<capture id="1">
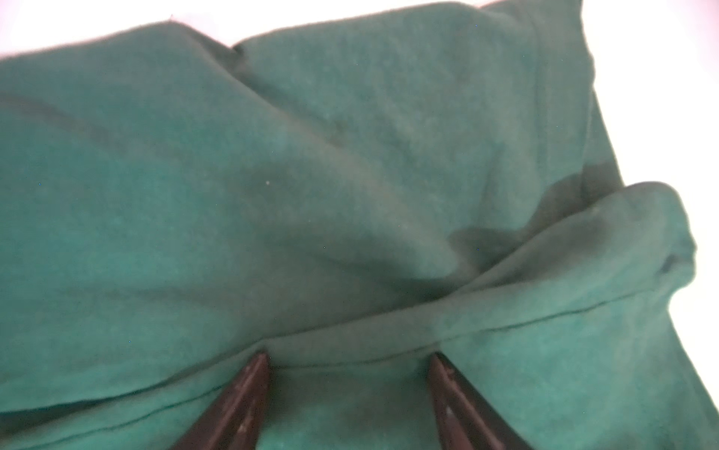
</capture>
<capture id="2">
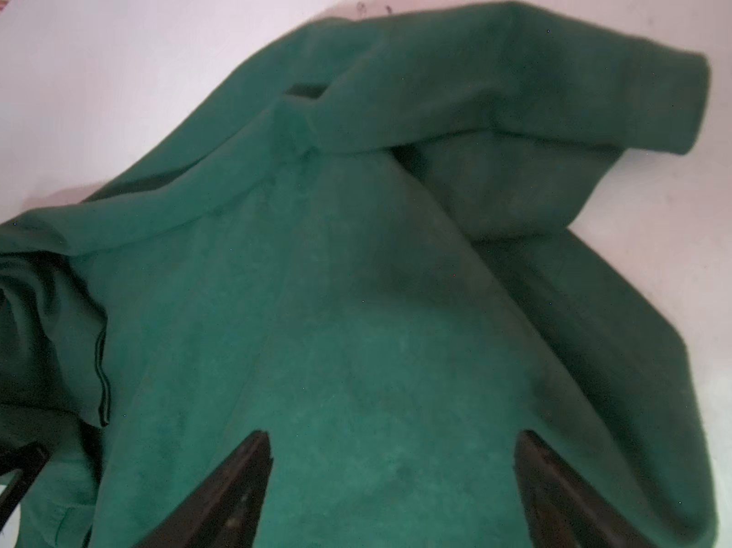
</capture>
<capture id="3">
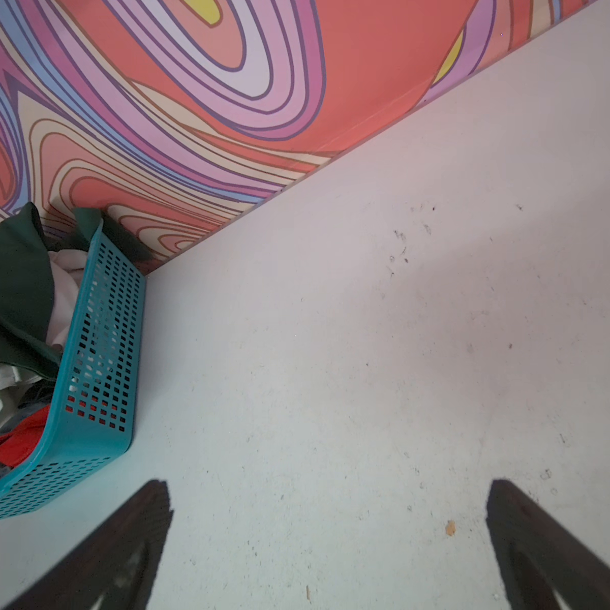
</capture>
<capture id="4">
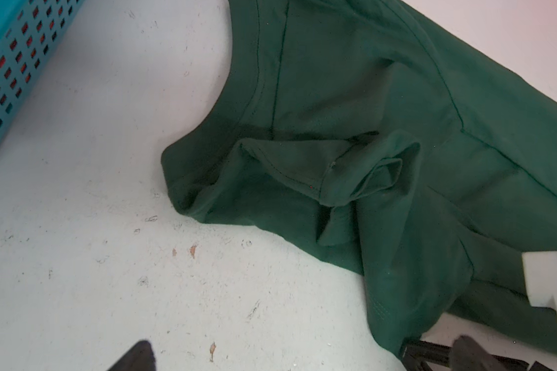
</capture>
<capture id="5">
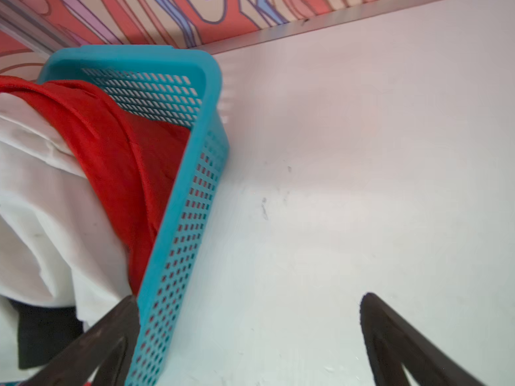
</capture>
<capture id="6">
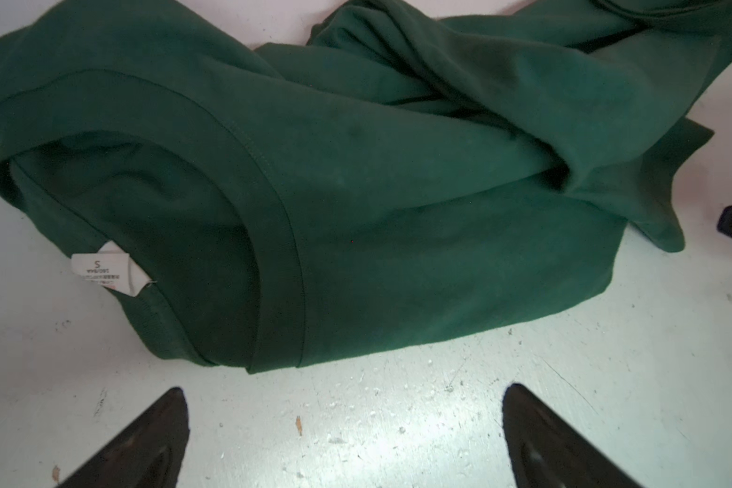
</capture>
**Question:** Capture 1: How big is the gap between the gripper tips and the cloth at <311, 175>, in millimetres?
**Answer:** 69 mm

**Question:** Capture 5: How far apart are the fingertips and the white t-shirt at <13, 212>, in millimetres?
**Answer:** 170 mm

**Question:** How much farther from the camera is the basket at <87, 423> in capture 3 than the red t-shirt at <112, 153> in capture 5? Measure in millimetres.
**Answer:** 172 mm

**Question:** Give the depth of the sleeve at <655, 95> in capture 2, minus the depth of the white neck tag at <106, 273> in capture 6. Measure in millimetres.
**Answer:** -41 mm

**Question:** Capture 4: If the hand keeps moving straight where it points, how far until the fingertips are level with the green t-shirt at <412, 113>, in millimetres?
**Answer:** 242 mm

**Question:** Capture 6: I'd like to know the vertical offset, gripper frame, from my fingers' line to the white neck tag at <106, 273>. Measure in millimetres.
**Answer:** 7 mm up

